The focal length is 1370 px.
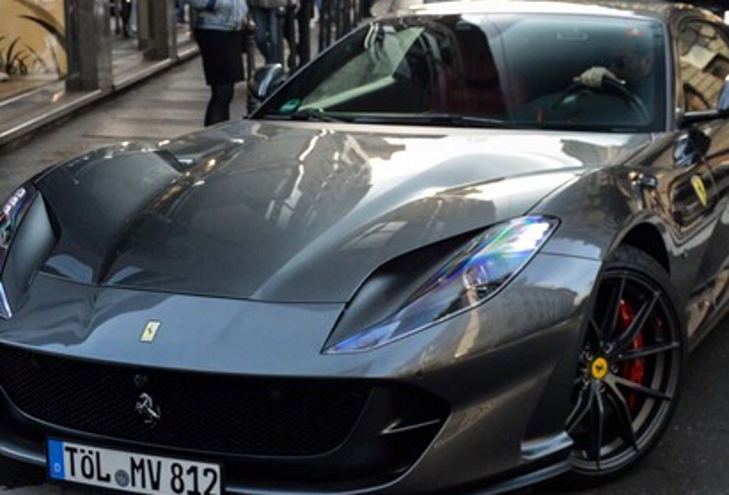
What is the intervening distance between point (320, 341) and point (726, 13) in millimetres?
9078

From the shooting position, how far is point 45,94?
12045mm

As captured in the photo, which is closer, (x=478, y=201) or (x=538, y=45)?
(x=478, y=201)

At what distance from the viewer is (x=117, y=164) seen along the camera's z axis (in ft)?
14.4

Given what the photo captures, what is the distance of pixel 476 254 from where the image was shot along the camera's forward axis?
3503mm

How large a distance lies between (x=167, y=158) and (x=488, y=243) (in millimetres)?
1368

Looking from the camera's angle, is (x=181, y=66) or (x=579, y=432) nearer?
(x=579, y=432)

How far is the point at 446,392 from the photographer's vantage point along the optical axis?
3283mm

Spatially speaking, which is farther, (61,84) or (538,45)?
(61,84)

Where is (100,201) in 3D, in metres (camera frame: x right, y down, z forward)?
(-0.78, -0.14, 4.07)

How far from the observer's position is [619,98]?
471 centimetres

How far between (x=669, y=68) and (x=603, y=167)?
2.93ft

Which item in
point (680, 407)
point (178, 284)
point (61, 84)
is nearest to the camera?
point (178, 284)

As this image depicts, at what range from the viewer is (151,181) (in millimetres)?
4208

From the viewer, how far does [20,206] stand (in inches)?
163

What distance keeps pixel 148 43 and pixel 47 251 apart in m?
13.8

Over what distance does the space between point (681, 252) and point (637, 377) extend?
0.49m

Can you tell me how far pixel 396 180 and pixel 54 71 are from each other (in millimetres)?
9129

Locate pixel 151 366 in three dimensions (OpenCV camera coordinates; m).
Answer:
(-0.51, 0.29, 3.29)

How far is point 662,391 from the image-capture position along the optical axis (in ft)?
13.2

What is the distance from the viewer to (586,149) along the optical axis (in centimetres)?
429

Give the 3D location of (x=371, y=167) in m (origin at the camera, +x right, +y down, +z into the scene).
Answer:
(0.02, -0.24, 4.16)

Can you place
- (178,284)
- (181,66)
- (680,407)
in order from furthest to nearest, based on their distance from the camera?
(181,66) > (680,407) > (178,284)
